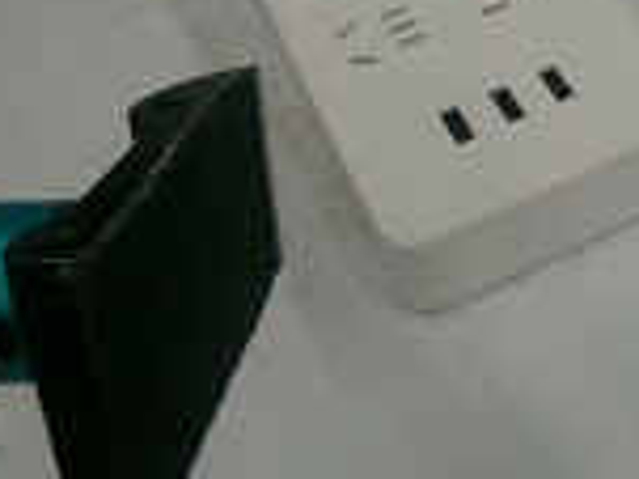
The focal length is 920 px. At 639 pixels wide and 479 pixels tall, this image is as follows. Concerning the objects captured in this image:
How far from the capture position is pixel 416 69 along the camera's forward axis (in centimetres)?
24.1

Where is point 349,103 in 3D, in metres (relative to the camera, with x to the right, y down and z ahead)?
(0.008, -0.035, 0.240)

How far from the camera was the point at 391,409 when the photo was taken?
221mm

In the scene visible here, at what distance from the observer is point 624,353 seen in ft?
0.70

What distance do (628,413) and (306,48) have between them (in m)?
0.13

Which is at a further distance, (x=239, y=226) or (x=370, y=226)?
(x=370, y=226)

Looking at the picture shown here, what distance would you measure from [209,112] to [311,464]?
0.443 ft

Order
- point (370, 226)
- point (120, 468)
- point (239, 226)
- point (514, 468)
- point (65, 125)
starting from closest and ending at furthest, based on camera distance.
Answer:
point (120, 468) < point (239, 226) < point (514, 468) < point (370, 226) < point (65, 125)

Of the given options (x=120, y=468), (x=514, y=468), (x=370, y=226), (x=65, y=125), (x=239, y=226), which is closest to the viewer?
(x=120, y=468)

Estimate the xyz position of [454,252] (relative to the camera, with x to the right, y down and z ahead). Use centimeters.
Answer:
(3.2, 0.3, 21.5)

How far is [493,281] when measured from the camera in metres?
0.23

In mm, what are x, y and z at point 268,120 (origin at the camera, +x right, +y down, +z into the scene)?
(-14, -36, 285)

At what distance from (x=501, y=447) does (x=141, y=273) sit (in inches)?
5.57

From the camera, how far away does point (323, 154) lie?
0.27 m

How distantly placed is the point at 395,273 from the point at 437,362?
0.078ft

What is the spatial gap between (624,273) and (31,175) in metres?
0.17

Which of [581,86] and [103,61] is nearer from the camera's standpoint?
[581,86]

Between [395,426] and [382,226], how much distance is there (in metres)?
0.05

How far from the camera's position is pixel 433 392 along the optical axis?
0.723ft

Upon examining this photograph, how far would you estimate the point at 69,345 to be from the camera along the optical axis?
79 millimetres

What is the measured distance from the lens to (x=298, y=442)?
0.730 ft

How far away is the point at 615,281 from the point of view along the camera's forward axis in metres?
0.22
